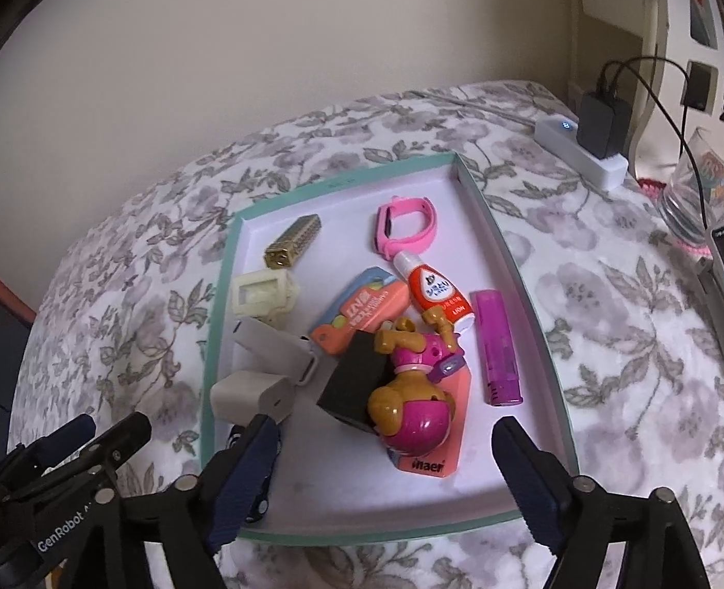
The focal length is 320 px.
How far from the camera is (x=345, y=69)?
43.2 cm

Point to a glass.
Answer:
(711, 200)

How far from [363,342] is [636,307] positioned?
21.0 centimetres

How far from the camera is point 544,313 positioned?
0.20 m

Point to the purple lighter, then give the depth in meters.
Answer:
[500, 349], 0.182 meters

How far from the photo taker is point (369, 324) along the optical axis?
0.20 meters

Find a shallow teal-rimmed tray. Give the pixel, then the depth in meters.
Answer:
(526, 298), 0.179 meters

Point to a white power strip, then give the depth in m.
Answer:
[580, 154], 0.251 m

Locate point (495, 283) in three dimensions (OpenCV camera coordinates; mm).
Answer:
(97, -9, 218)

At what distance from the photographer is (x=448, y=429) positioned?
0.14 m

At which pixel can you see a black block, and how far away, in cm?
(356, 386), 16.3 cm

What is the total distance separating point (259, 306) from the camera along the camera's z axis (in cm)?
23.6

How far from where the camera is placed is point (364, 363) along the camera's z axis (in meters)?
0.17

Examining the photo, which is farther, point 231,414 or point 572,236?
point 572,236

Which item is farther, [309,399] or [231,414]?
[309,399]

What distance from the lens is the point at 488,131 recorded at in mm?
332

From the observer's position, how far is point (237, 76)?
0.42 metres

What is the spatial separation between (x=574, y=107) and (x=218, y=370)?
26.94 inches

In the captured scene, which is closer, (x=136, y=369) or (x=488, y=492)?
(x=488, y=492)

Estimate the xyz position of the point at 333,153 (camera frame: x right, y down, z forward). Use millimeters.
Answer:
(-38, -181, 378)

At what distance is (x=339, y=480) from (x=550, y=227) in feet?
0.85

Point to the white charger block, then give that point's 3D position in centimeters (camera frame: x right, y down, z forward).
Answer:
(253, 396), at (-6.5, 5.8, 17.2)

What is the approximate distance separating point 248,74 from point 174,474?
0.58 meters
